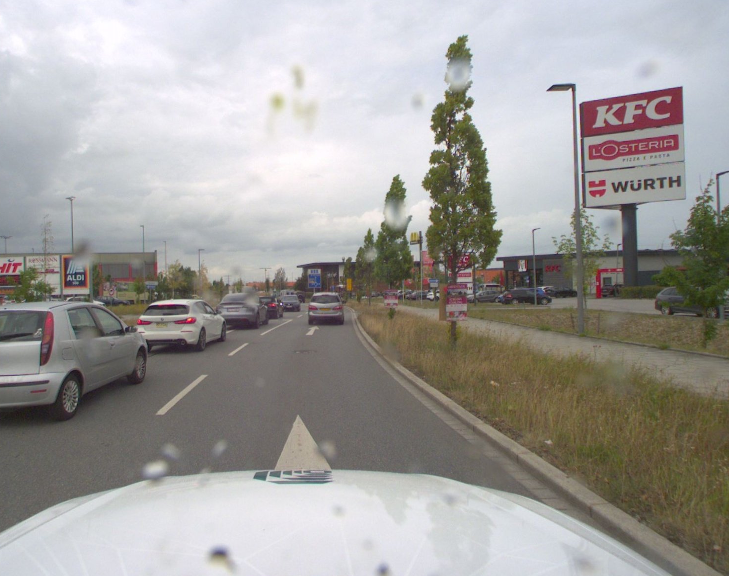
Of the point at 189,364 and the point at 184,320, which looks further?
the point at 184,320

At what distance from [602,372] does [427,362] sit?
2.62m

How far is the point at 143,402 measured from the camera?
21.1ft

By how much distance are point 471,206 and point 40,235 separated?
2702 centimetres

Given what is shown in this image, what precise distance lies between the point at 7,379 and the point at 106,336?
1.60 m

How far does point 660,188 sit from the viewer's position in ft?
165

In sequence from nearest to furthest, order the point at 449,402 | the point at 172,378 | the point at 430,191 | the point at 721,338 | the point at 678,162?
the point at 449,402 → the point at 172,378 → the point at 430,191 → the point at 721,338 → the point at 678,162

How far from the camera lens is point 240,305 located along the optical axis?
65.9 feet

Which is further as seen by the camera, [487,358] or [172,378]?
[487,358]

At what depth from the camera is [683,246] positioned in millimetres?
16928

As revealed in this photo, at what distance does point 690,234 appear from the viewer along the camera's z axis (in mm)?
16340

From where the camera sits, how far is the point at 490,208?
11.5 m

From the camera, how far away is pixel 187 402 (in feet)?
21.8

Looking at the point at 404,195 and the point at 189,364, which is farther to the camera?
the point at 404,195

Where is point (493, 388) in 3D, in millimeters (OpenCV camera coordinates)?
(1752, 1410, 7184)

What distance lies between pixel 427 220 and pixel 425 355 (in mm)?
3248

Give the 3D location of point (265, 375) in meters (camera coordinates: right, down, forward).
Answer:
(-1.92, 1.64, 8.89)

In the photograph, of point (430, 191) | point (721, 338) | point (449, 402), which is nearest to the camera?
point (449, 402)

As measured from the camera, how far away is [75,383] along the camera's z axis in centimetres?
553

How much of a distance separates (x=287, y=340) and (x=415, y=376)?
26.5 ft

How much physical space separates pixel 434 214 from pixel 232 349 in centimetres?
652

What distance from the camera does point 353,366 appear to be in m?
10.1

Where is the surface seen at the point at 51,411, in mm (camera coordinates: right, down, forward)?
(-3692, 1441, 5096)
